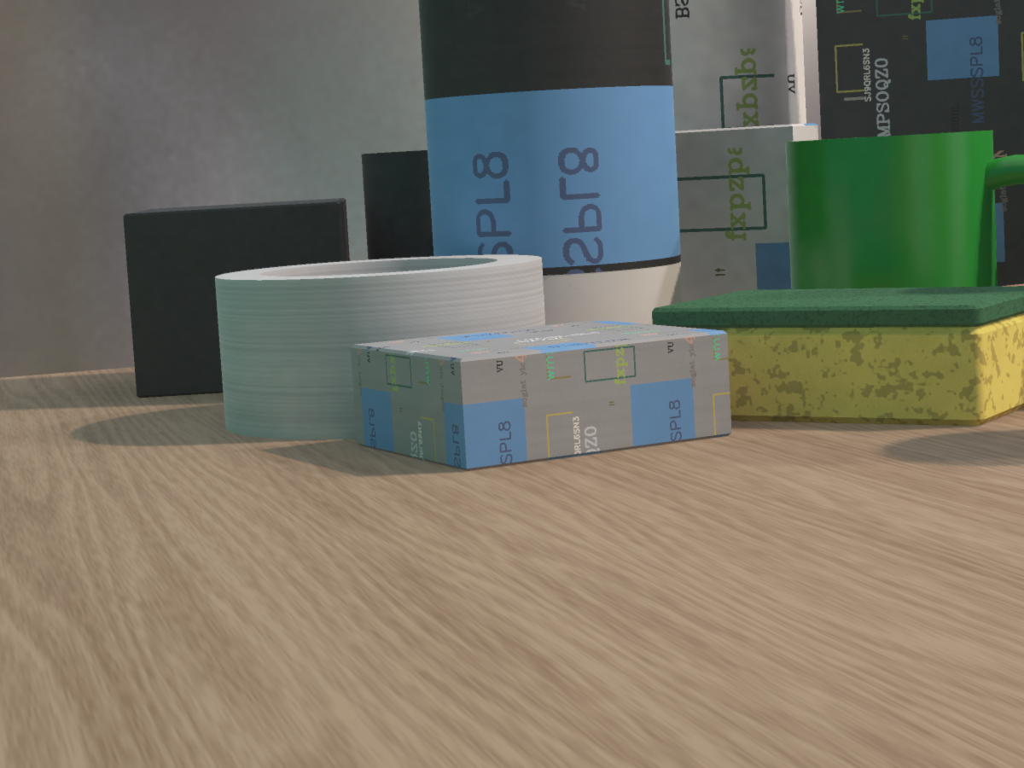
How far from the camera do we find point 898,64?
0.804 metres

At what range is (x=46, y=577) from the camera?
1.413ft

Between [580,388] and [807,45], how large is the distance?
3872 millimetres

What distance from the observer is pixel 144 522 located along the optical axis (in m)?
0.492

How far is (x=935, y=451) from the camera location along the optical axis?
1.745 feet

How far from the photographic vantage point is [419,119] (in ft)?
14.125

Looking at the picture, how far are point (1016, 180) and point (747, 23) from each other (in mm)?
191

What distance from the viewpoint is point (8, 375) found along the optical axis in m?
4.331

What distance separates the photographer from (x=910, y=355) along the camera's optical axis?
1.899ft

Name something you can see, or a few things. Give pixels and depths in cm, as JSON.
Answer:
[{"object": "sponge", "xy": [868, 352], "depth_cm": 58.5}]

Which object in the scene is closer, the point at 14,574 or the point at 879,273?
the point at 14,574

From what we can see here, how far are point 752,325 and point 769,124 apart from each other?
28.5 cm

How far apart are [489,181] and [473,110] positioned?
0.025m

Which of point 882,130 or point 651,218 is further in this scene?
point 882,130

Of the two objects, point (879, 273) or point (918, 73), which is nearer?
point (879, 273)

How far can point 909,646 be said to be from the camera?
332mm

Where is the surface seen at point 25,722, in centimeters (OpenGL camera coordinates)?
(-7.4, -5.1, -31.6)

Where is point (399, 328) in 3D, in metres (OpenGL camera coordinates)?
(-0.033, 0.016, -0.616)
